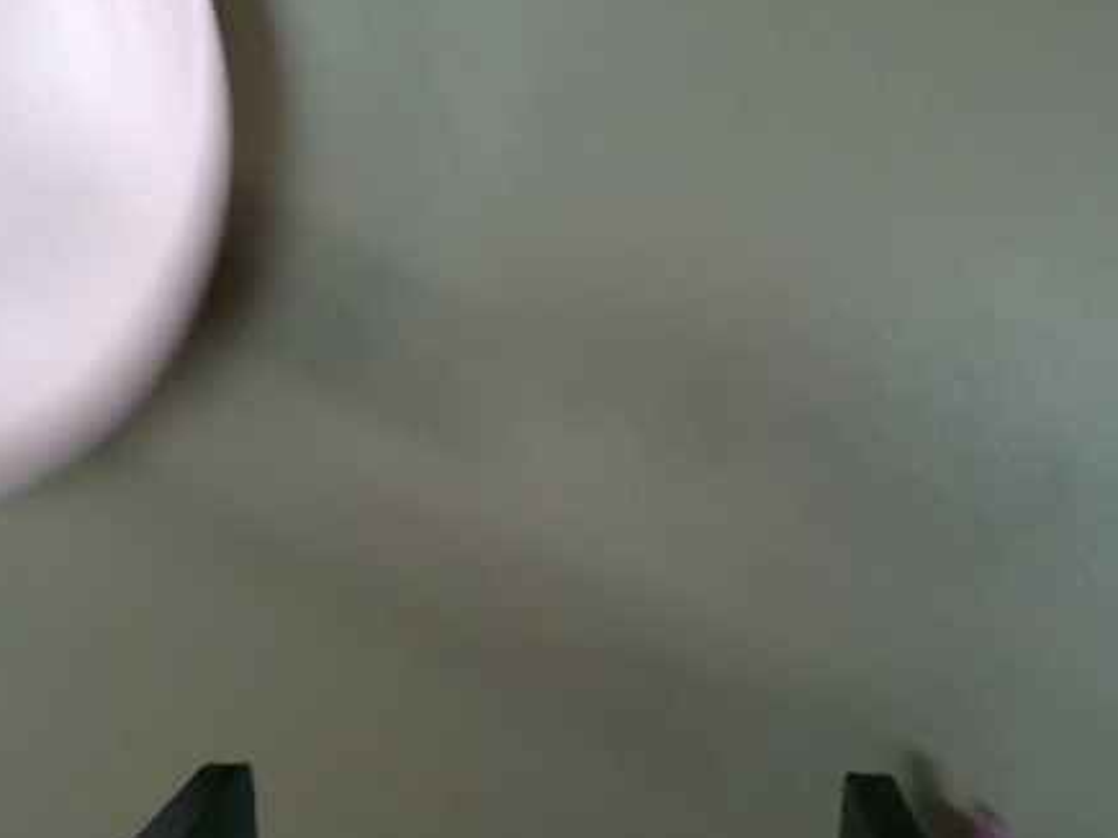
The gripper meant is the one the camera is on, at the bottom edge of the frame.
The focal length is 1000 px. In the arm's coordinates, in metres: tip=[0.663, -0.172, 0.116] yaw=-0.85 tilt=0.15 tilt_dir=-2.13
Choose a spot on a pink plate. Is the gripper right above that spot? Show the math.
Pink plate: pixel (6, 80)
Going straight down, the gripper lands at: (555, 577)
Error right in the image ~ -0.126 m
Error up in the image ~ 0.132 m
Image right, in the arm's axes = (cos(yaw), sin(yaw)) = (cos(-0.85), sin(-0.85)) = (0.660, -0.751)
Image up, in the arm's axes = (-sin(yaw), cos(yaw)) = (0.751, 0.660)
Move = error right * image right + error up * image up = -0.126 * (0.660, -0.751) + 0.132 * (0.751, 0.660) = (0.016, 0.182) m
Goal = tip + move = (0.663, -0.172) + (0.016, 0.182) = (0.679, 0.010) m
Distance to move = sqrt(0.016**2 + 0.182**2) = 0.183 m
Lined up (within 0.02 m)? 0.183 >= 0.02, so no
